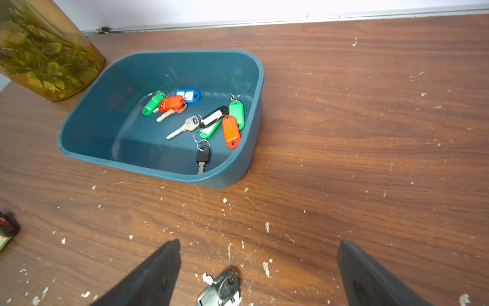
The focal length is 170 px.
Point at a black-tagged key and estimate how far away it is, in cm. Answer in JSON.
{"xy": [211, 118], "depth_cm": 25.8}
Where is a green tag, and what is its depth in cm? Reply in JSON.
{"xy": [236, 109], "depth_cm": 25.8}
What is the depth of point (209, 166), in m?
0.234
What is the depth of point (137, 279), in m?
0.070
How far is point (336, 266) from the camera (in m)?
0.162
